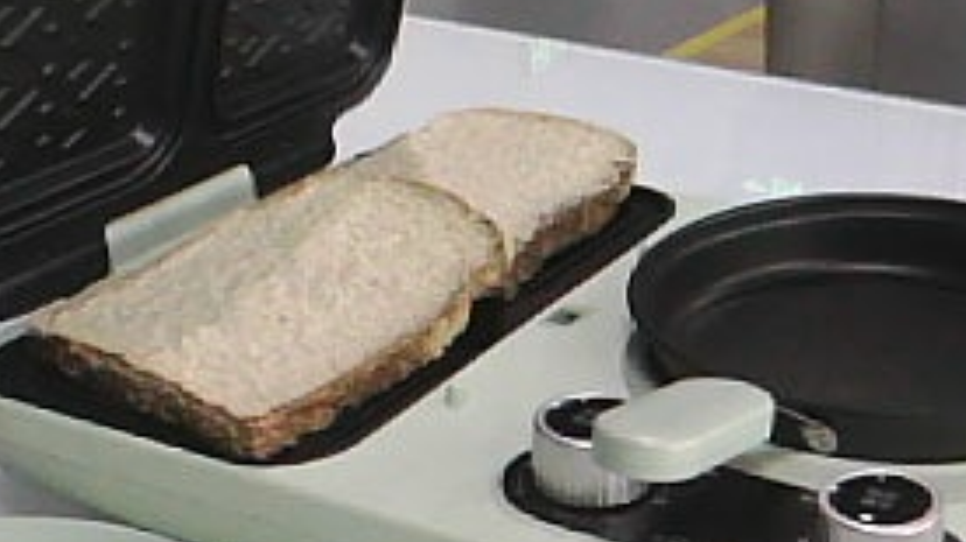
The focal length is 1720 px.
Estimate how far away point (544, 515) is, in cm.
46.0
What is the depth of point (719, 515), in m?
0.459
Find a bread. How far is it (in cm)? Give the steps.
Location: (323, 291)
Edge pixels: (123, 399), (482, 216)
Apparent size = √((482 − 123)² + (399 − 216)²) = 403 px
Physical size ≈ 13.4 cm
Depth = focal length × physical size ÷ apparent size = 1720 × 13.4 ÷ 403 = 57.2 cm
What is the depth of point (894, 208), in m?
0.608
